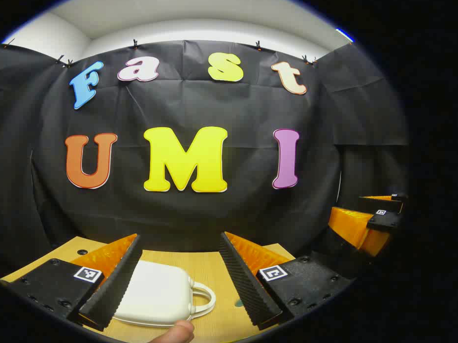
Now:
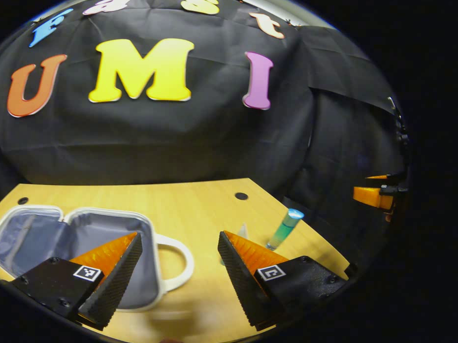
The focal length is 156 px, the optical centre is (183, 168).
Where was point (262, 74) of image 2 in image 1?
[289, 151]
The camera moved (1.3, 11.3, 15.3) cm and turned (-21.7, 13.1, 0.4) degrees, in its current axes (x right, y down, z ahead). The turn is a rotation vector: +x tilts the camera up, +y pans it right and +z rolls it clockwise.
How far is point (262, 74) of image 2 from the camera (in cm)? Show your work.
Same point in image 1: (289, 151)
Lens distortion: too large to triangulate
Depth ≈ 46.2 cm
